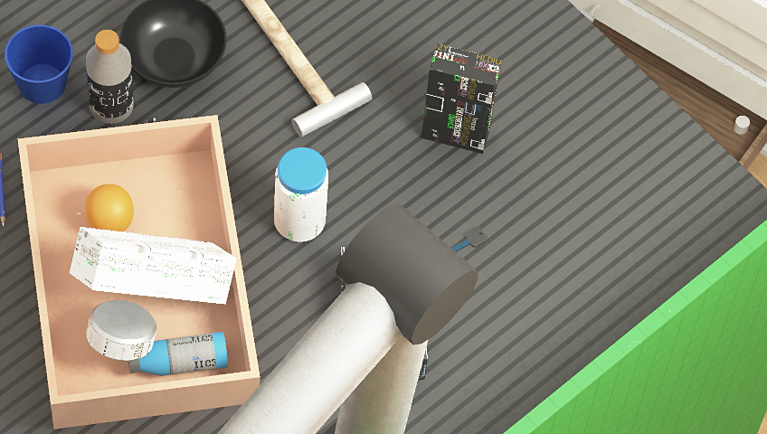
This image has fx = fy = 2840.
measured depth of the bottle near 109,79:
12.0ft.
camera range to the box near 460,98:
12.0ft.
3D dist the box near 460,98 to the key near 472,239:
0.6ft.
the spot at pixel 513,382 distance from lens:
11.9ft.
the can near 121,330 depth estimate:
11.6ft.
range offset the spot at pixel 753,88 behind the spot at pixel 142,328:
3.9ft.
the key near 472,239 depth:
12.2ft.
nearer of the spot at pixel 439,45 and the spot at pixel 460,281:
The spot at pixel 460,281.
